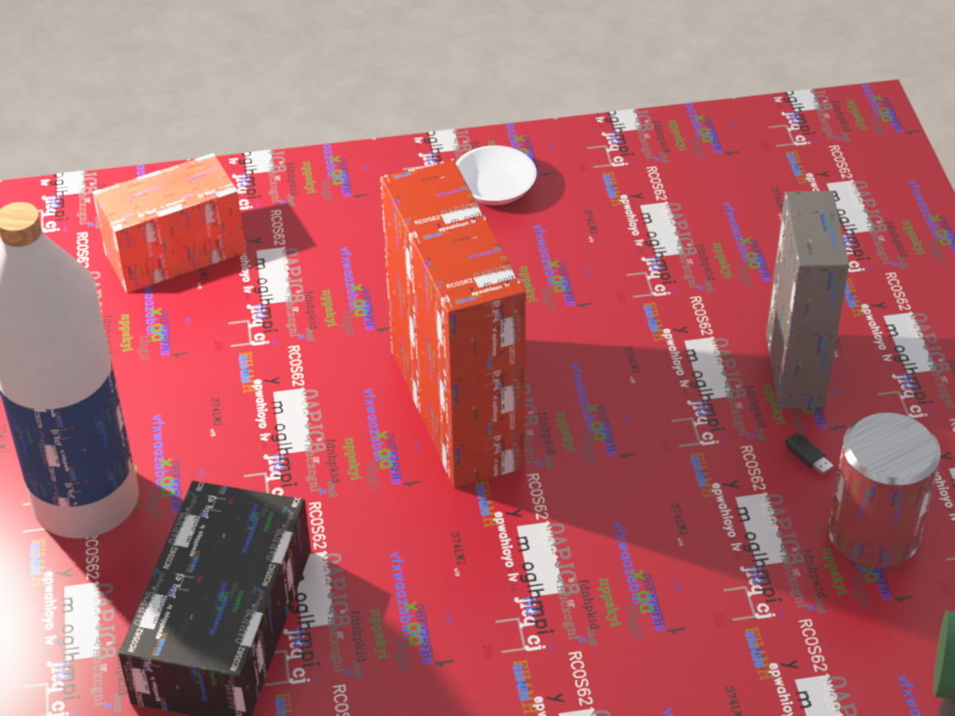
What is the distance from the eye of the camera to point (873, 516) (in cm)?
151.8

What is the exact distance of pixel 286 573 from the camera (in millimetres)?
1517

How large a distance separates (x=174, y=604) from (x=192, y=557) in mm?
45

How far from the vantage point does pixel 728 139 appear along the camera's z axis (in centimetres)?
193.3

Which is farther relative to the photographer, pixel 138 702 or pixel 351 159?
pixel 351 159

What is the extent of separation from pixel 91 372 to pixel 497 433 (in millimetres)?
332

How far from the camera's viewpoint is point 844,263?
5.133ft

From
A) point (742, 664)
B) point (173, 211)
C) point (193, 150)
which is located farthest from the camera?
point (193, 150)

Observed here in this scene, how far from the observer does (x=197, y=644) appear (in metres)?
1.44

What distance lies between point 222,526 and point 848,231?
67.7cm

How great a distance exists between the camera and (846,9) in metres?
3.65

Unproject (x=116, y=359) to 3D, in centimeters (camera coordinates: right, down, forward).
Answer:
(-31.8, 0.2, 173.6)

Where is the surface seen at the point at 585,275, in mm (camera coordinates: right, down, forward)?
(99, -75, 1802)

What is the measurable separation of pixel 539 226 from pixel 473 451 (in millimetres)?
322

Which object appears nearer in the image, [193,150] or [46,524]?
[46,524]

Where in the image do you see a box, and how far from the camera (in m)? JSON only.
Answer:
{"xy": [806, 298], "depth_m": 1.590}

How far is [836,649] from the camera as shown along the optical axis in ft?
4.96

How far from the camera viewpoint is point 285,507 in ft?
5.03
